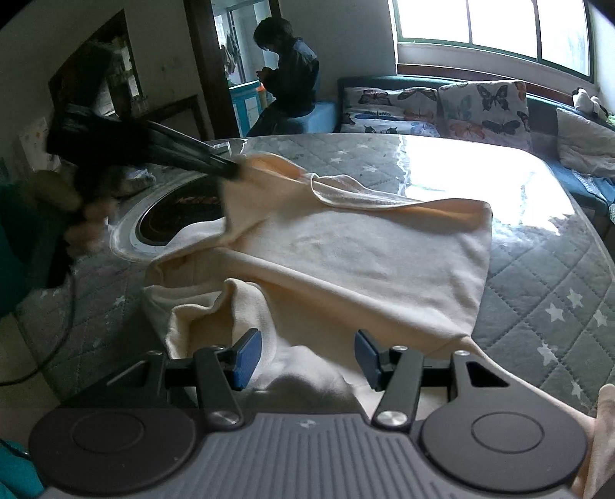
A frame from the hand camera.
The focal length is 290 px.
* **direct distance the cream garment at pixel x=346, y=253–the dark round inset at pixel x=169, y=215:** 31.1 cm
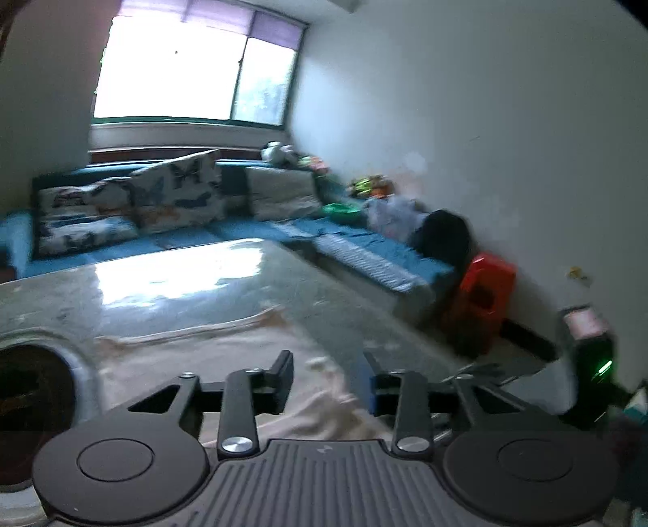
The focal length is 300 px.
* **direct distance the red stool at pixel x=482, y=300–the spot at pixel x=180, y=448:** 190.1 cm
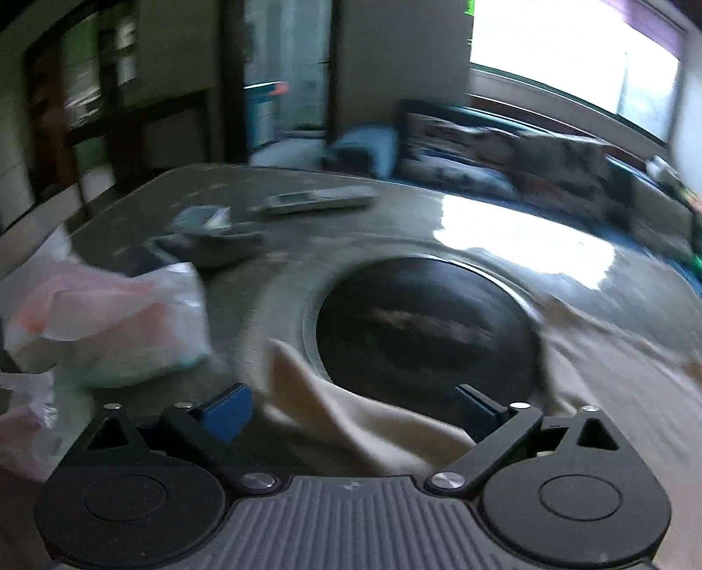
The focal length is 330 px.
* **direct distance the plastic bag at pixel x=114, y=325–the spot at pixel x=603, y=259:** 64.1 cm
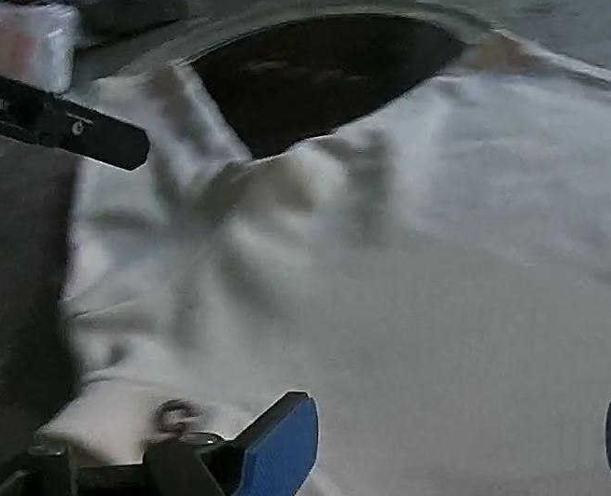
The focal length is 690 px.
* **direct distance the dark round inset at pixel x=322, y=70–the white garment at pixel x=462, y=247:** 23.9 cm
